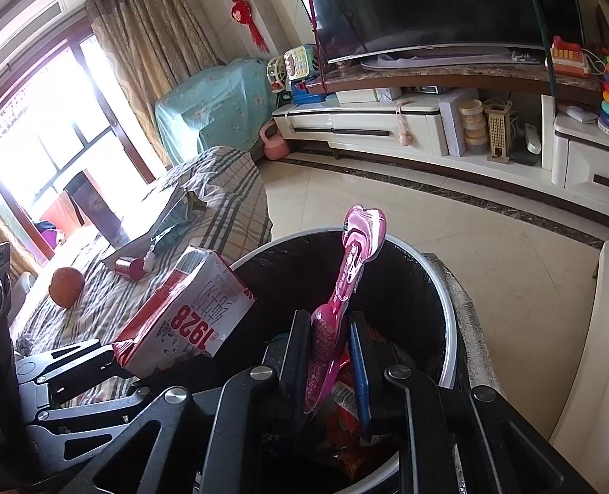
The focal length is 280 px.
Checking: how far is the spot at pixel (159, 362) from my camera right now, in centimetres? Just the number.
12.5
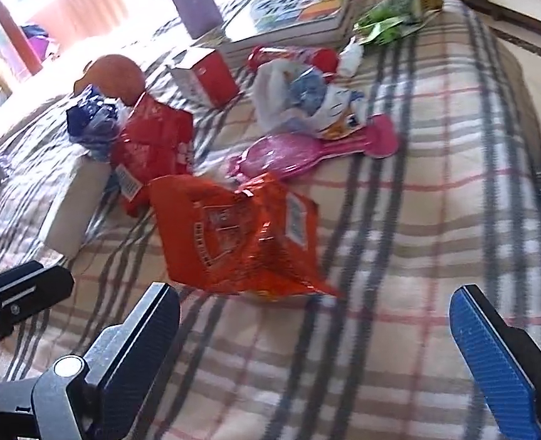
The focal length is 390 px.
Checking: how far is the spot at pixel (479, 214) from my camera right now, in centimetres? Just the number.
16.1
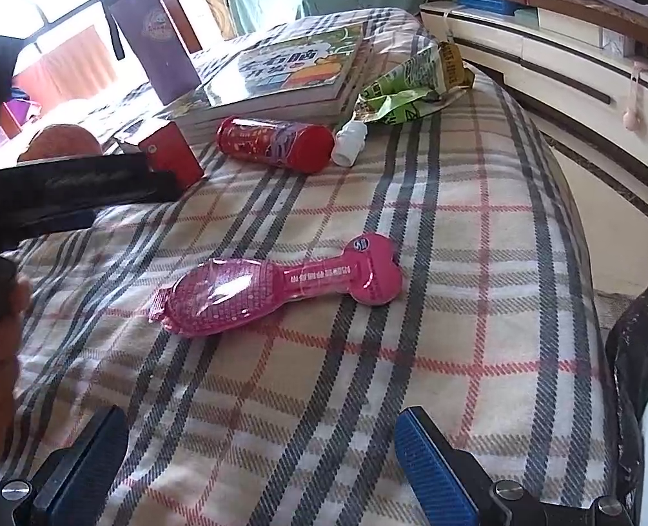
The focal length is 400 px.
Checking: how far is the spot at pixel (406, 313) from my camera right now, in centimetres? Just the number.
14.9
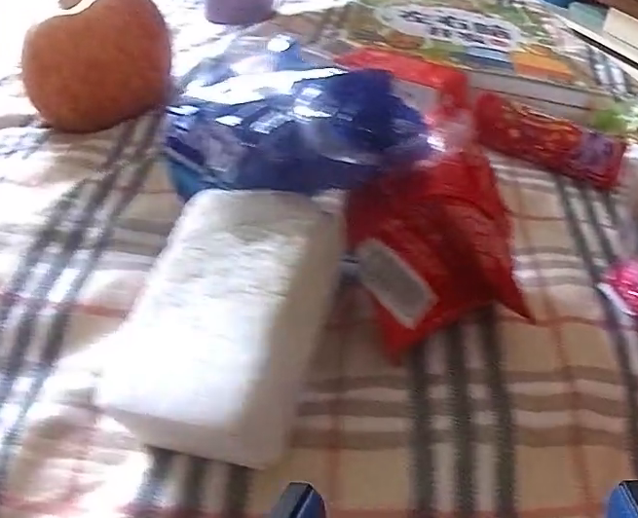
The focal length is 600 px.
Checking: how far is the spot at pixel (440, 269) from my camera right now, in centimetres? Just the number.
20.0
